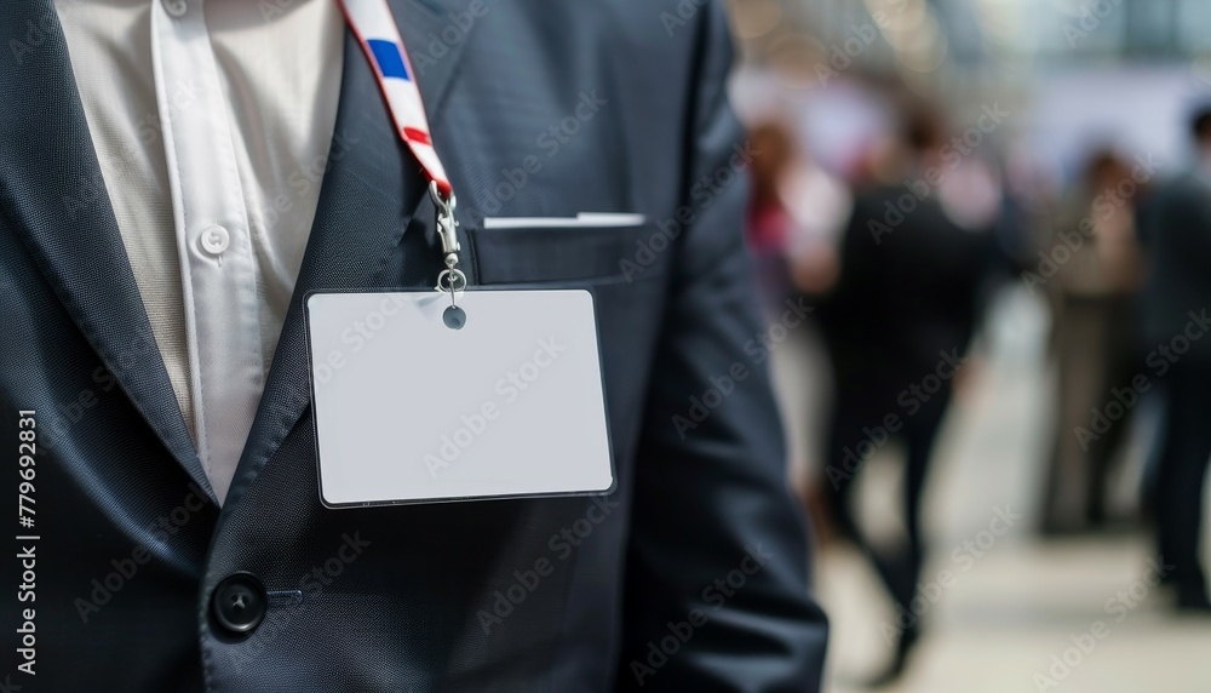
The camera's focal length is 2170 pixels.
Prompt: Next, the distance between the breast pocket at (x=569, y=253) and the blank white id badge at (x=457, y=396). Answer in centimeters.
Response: 9.3 cm

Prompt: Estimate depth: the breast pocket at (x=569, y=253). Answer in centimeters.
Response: 83.5 cm

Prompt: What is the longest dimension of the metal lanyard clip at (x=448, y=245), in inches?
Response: 1.8 in

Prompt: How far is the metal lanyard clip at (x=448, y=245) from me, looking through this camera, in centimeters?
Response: 78.5 cm

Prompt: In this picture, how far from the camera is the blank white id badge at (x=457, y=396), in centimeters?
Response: 76.9 cm

